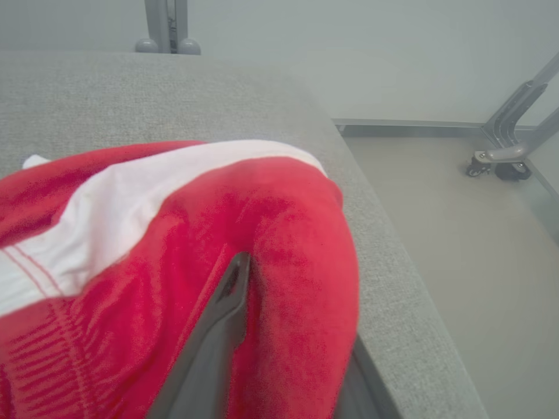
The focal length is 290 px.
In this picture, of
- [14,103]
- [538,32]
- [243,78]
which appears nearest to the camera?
[14,103]

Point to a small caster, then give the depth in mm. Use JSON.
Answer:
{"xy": [502, 170], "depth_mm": 757}

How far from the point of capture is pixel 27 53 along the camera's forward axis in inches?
8.74

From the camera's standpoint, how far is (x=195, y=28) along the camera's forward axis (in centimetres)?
50.6

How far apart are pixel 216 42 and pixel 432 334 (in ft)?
1.864

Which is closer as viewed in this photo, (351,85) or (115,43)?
(115,43)

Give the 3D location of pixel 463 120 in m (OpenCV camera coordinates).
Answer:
(0.537, -0.259, 0.852)

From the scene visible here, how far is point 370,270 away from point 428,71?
0.682 metres

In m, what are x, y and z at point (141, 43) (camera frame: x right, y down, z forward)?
(-0.244, -0.293, 0.496)

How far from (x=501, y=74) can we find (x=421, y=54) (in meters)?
0.262

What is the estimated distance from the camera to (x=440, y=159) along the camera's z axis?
0.714 metres

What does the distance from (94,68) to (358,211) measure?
0.788 feet

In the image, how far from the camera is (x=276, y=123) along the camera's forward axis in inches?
9.48

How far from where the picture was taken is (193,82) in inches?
9.64

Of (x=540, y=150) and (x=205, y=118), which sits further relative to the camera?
(x=540, y=150)

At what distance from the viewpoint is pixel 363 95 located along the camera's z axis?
27.82 inches

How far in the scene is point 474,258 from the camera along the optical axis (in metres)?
0.574

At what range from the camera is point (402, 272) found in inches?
7.74
